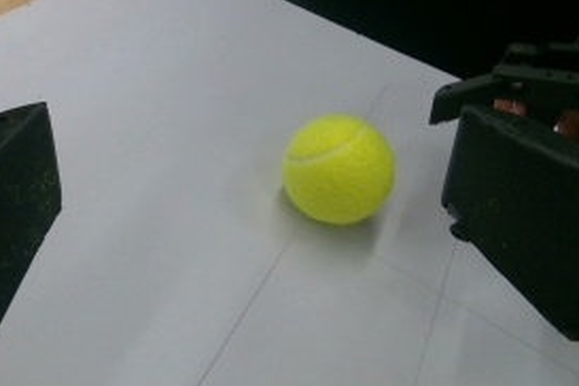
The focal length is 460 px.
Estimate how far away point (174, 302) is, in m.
0.242
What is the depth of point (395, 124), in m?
0.383
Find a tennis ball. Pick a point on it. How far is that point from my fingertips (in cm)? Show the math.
Where the fingertips would meet: at (242, 147), depth ≈ 10.8 cm
Tennis ball: at (340, 155), depth ≈ 25.4 cm
Forward = object depth - fingertip depth = 25.4 - 10.8 = 14.6 cm
Right of the fingertips ≈ 6.0 cm
Down from the fingertips ≈ -0.2 cm
Total distance = √(forward² + right² + down²) = √(14.6² + 6.0² + (-0.2)²) = 15.8 cm
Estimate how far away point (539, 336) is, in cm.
26.7
